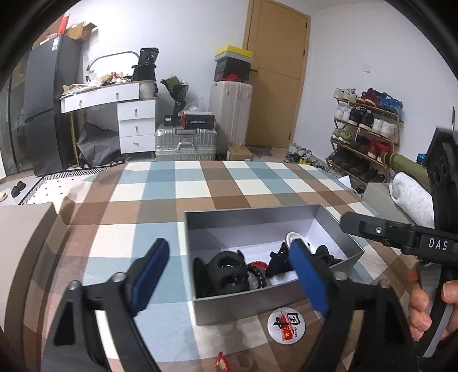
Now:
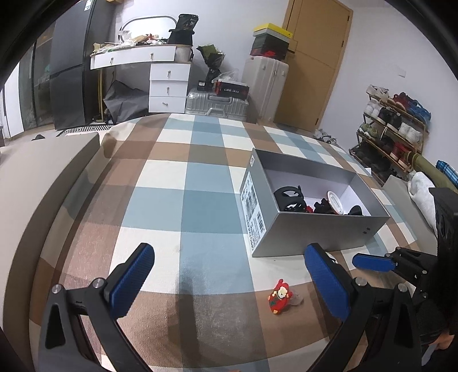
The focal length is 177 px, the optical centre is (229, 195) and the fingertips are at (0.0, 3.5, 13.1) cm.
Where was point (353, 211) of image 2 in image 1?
[318, 253]
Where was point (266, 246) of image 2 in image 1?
[207, 318]
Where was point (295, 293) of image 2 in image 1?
[244, 359]
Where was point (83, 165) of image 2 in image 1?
[43, 239]
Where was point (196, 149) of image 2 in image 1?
[147, 206]
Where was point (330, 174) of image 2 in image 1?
[289, 214]
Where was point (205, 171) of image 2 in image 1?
[153, 233]
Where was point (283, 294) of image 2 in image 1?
[223, 367]
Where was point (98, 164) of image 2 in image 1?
[57, 233]
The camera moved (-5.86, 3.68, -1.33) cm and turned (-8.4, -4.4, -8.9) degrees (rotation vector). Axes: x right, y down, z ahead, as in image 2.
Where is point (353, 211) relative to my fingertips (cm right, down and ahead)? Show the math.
In image 1: (318, 253)
Lens distortion: too large to triangulate
Depth by eye ≈ 19.9 cm
Right of the camera ≈ 17.0 cm
Down from the camera ≈ 2.2 cm
Offset = (right, down, depth) - fingertips = (17.0, 2.2, 19.9) - (0.0, 3.5, 13.1) = (17.0, -1.3, 6.8) cm
Between the fingers? no
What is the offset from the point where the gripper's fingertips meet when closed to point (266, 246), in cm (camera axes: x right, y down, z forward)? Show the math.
In image 1: (207, 318)
Lens distortion: too large to triangulate
Depth by eye ≈ 14.9 cm
Right of the camera ≈ 3.3 cm
Down from the camera ≈ 4.5 cm
Offset = (right, down, depth) - fingertips = (3.3, 4.5, 14.9) - (0.0, 3.5, 13.1) = (3.3, 1.0, 1.8) cm
Between the fingers? maybe
